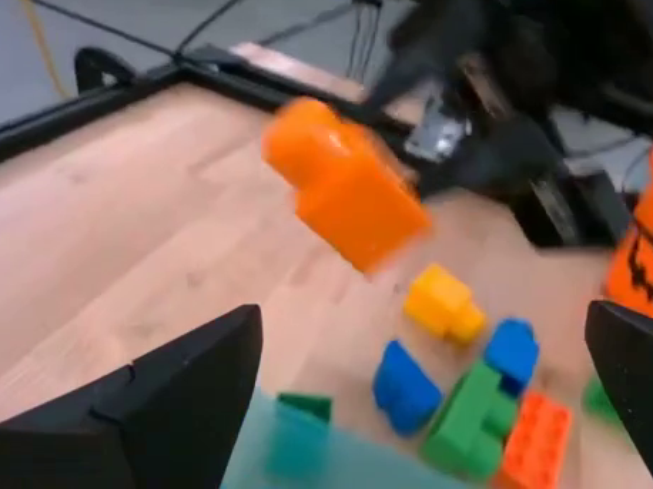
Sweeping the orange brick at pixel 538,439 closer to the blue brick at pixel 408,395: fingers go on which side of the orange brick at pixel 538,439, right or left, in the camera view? right
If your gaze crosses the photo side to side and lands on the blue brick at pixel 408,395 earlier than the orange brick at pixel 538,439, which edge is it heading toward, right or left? right
